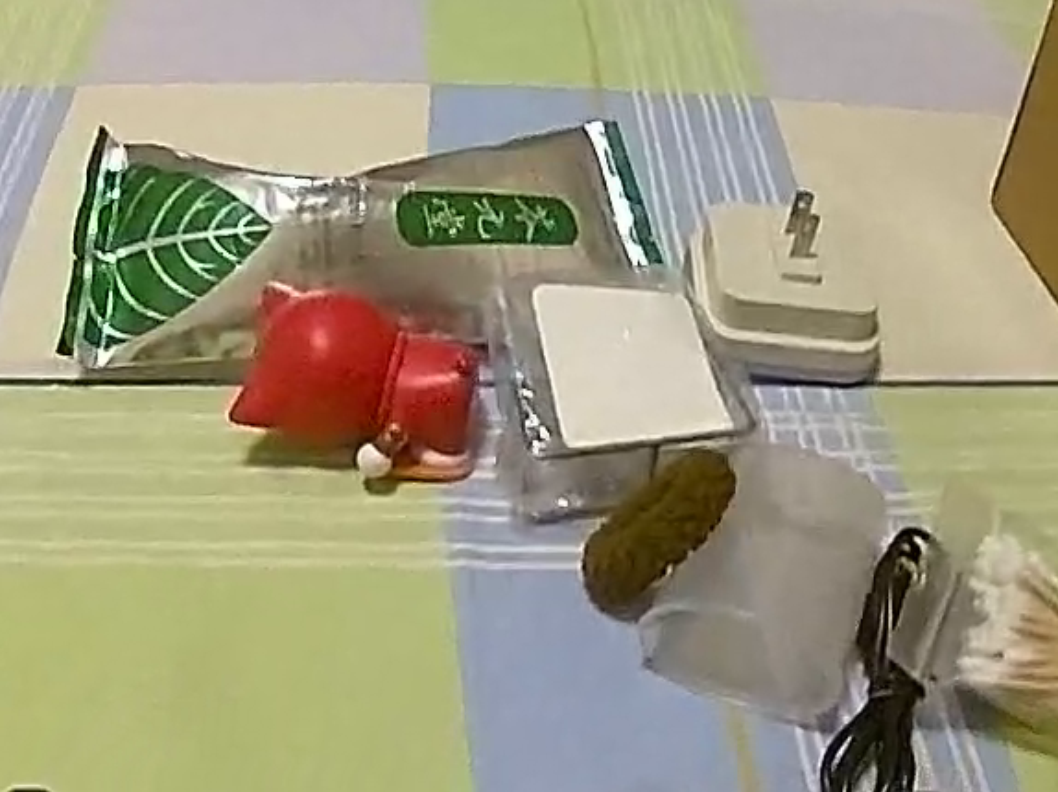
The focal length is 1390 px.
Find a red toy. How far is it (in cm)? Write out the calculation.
Pixel: (336, 376)
Endpoints: (256, 342), (471, 430)
Size in the image = sqrt((471 - 256)^2 + (430 - 342)^2) = 232 px
Physical size: about 6.7 cm
Distance from the camera = focal length * physical size / size in the image = 1390 * 6.7 / 232 = 40.1 cm
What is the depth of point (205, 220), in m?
0.418
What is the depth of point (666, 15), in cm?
60.6
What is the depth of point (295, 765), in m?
0.337
